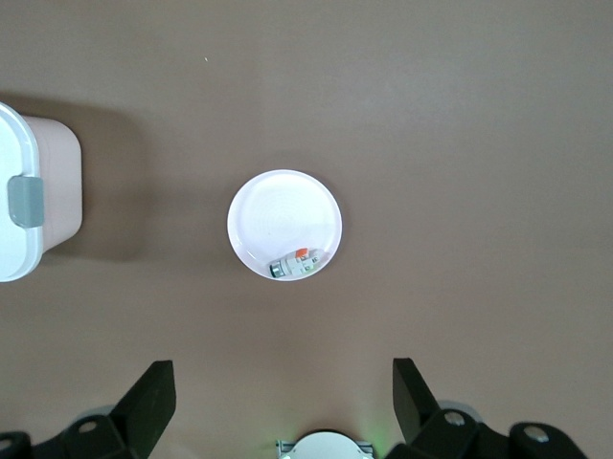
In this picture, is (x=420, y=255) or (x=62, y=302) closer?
(x=420, y=255)

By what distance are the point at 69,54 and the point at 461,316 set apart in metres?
0.761

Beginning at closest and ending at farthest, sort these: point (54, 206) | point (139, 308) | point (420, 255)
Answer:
point (54, 206) < point (420, 255) < point (139, 308)

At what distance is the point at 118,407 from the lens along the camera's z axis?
0.115m

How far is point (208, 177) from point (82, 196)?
0.716 ft

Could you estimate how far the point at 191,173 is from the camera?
59.9 centimetres

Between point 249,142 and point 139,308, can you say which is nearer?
point 249,142

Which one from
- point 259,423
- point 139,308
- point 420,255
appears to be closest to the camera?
point 420,255

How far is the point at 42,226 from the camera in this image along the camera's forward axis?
0.490m

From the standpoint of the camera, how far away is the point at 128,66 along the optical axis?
562 millimetres

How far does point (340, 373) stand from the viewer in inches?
26.66

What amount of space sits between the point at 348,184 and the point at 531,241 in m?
0.315

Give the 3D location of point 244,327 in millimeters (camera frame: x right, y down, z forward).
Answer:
(-114, 173, 662)

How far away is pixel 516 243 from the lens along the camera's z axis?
0.603m

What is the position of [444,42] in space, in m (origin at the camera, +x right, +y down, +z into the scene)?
(0.198, -0.275, 0.534)

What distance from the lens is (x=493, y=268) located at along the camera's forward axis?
615mm

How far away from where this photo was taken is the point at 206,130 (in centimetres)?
58.1

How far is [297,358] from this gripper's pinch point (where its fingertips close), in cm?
53.8

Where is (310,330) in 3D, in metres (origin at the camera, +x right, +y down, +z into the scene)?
(0.004, 0.177, 0.658)

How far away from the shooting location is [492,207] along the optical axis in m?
0.591

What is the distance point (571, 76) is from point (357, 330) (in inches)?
20.24

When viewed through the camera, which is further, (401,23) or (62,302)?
(62,302)

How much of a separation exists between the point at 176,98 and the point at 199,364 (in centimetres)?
46.8

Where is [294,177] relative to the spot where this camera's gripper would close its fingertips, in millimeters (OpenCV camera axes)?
(-11, -144, 420)

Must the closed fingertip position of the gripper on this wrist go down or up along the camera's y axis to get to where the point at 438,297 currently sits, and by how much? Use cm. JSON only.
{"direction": "down", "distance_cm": 5.5}

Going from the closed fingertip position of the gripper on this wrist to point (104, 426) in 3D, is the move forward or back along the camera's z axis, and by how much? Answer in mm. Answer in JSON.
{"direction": "back", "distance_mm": 61}

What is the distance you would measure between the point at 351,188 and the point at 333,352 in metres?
0.297
